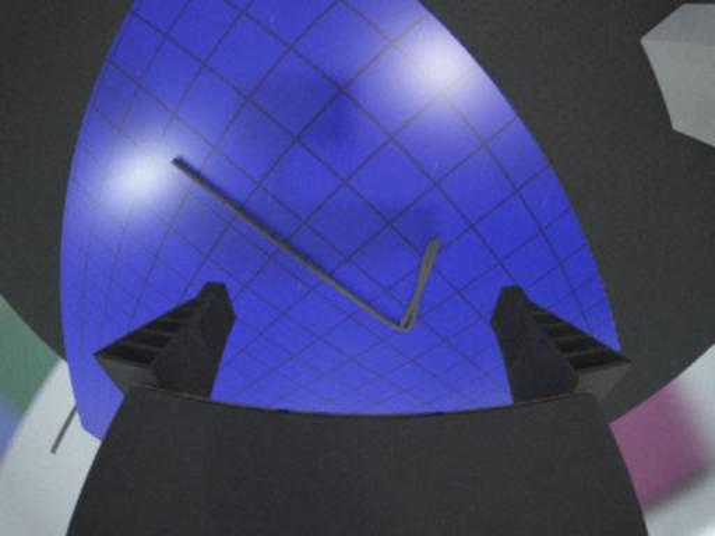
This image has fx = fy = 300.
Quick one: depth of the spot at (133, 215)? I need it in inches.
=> Roughly 8.9 in from the viewpoint.
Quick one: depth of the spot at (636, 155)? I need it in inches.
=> Roughly 35.9 in from the viewpoint.
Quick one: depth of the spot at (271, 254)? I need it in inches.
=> Roughly 9.5 in from the viewpoint.
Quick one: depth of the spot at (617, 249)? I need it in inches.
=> Roughly 47.4 in from the viewpoint.
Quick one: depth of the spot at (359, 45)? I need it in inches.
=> Roughly 5.9 in from the viewpoint.
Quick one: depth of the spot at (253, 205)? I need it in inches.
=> Roughly 8.6 in from the viewpoint.
